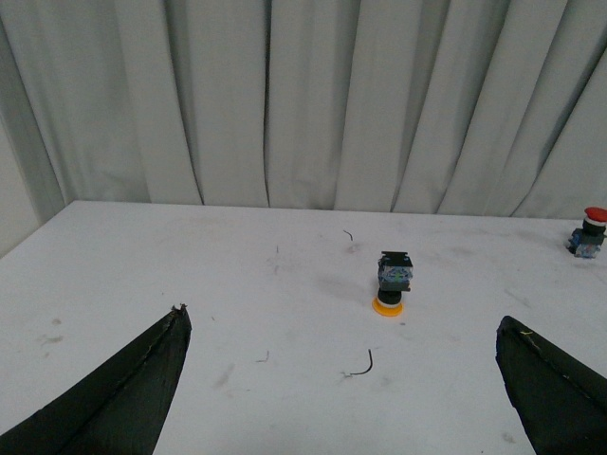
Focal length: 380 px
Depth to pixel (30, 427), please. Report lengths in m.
0.060 m
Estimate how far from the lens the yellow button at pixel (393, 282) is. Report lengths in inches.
17.6 in
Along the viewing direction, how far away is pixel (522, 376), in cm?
8.9 cm
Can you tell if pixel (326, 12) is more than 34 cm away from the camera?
yes
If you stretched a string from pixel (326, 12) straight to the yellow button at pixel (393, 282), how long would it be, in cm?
36.9 cm
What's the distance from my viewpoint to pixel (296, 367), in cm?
40.0 cm
